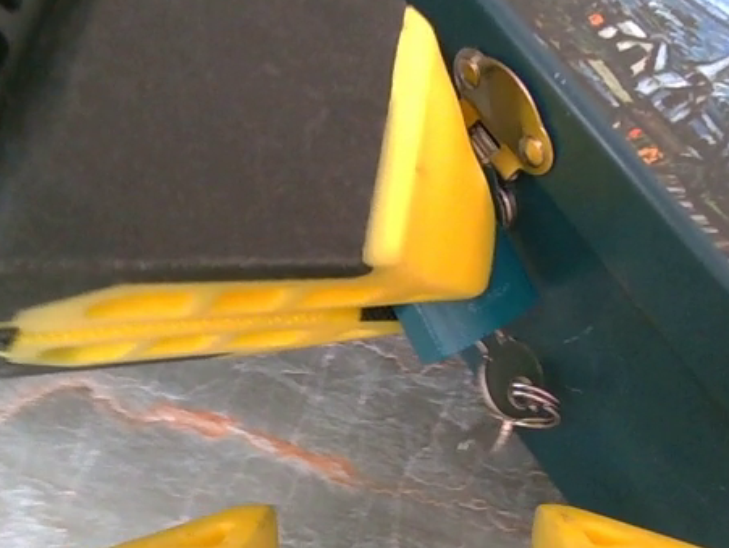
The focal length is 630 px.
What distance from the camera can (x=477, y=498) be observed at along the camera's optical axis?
15.4 cm

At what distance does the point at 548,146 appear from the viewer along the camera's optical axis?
0.090 m

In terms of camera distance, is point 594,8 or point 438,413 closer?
point 594,8

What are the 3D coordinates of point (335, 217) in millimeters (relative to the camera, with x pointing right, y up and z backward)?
(-3, 6, -64)

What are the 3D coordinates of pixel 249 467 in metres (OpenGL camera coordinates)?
(-0.028, -0.047, -0.154)

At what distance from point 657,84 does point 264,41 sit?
0.185ft

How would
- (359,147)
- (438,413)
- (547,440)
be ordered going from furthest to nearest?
1. (438,413)
2. (547,440)
3. (359,147)

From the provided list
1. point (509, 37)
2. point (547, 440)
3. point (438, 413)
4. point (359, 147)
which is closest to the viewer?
point (359, 147)

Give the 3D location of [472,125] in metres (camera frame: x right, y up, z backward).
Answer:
(0.018, 0.024, -0.102)

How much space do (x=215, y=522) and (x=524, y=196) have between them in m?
0.067

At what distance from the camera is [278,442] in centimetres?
15.7

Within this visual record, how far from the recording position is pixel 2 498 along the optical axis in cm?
14.8

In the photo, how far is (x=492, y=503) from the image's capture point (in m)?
0.154

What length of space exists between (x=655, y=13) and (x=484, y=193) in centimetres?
3.9

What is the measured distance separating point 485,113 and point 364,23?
0.101 feet

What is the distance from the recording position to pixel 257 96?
6.4 centimetres

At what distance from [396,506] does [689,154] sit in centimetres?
10.7

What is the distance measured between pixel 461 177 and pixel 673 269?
31 millimetres

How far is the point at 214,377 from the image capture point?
0.162 meters

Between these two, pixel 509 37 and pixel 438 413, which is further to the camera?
pixel 438 413

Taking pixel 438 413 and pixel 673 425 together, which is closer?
pixel 673 425

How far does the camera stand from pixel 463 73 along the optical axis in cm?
9.8

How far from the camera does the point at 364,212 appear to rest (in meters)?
0.066
